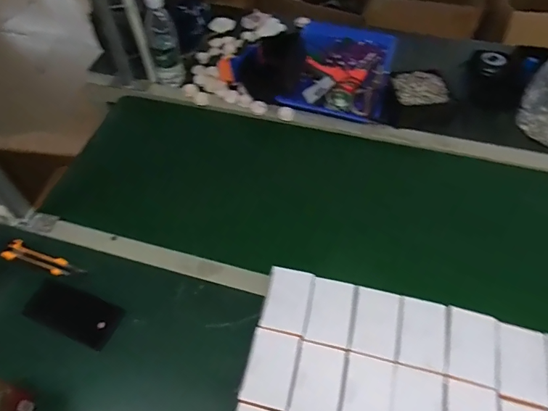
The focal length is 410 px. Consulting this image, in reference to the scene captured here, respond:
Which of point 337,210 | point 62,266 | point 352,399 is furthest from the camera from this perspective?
point 337,210

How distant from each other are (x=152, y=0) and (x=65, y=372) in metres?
0.80

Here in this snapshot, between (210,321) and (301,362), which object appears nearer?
(301,362)

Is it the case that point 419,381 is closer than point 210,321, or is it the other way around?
point 419,381

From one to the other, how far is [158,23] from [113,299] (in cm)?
64.6

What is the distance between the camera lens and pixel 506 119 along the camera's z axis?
97.2 centimetres

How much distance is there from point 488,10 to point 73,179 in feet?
4.50

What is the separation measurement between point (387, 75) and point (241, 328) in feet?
2.30

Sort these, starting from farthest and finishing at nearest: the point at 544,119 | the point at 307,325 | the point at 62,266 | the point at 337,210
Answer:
1. the point at 337,210
2. the point at 544,119
3. the point at 62,266
4. the point at 307,325

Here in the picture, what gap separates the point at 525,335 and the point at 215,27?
109.0 centimetres

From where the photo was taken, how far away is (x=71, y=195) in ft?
3.28

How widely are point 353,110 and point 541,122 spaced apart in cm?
42.2

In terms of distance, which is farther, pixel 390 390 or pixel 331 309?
pixel 331 309

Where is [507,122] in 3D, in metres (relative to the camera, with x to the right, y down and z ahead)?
(0.544, -0.194, 0.971)

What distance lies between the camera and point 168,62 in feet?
3.42

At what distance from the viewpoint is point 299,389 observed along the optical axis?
1.775 feet

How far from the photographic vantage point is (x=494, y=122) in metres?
0.98

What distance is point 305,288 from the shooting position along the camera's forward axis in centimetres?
61.9

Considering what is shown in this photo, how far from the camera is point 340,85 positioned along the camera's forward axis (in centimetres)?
99.5

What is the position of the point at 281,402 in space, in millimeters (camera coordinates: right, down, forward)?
(9, 254, 535)

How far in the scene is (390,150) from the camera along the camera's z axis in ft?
3.94

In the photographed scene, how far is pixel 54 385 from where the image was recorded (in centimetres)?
64.2

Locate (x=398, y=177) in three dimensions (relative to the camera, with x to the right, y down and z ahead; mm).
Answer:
(371, -82, 1233)
